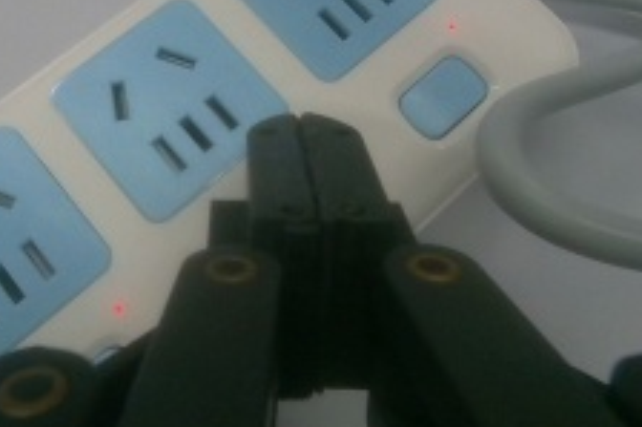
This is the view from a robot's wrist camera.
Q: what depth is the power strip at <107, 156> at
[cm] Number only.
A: 11.3
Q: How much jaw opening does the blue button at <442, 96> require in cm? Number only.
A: 1.1
